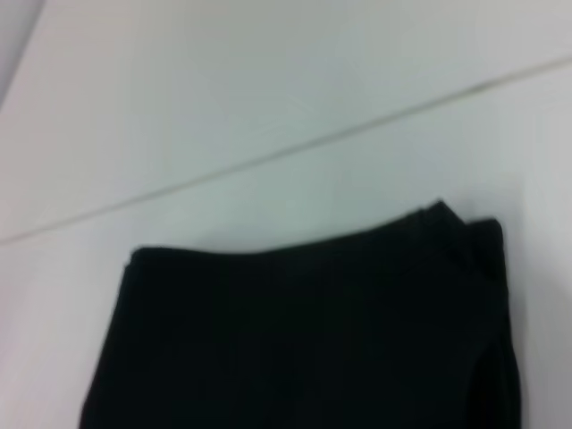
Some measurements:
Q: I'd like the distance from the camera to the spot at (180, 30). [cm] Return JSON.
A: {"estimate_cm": 57.5}
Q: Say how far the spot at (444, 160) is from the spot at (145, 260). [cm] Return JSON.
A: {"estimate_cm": 19.5}
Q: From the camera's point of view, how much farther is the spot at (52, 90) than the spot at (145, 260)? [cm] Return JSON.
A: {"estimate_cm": 38.6}
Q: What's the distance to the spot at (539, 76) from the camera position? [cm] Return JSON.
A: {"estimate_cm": 28.7}
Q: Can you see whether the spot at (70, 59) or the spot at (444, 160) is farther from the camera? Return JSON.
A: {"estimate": "spot at (70, 59)"}
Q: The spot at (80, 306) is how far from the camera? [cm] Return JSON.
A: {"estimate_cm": 45.6}
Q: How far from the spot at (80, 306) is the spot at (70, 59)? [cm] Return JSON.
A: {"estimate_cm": 43.0}
